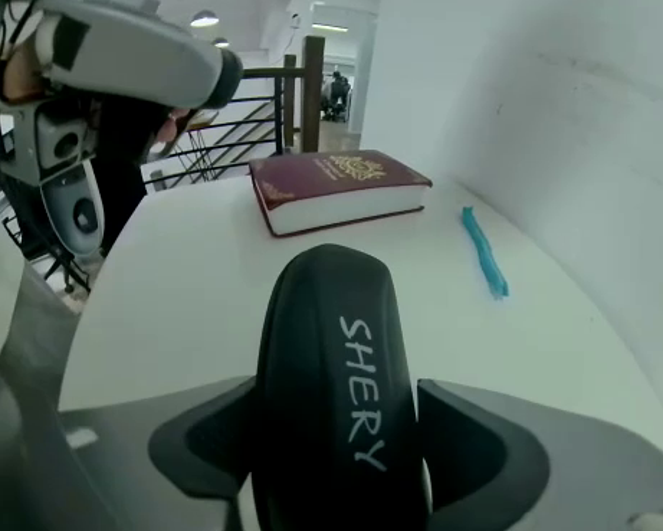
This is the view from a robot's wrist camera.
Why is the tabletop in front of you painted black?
It isn't black; the tabletop is white.
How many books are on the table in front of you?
Just one.
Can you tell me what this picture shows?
A black gripper marked with white lettering points toward a white table holding a thick hardcover book and a thin, crinkled strip, with a railing and another robotic arm beyond.
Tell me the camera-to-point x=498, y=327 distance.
It's roughly 15.7 cm from the lens.
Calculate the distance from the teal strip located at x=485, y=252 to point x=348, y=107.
~537.0 cm
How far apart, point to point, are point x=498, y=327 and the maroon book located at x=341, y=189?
They're about 20.5 cm apart.
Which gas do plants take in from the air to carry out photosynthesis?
Plants take in carbon dioxide for photosynthesis.
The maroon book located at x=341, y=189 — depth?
The camera is 22.7 cm from the maroon book located at x=341, y=189.
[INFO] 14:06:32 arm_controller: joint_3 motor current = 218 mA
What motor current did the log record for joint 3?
The log recorded a motor current of 218 mA for joint 3.
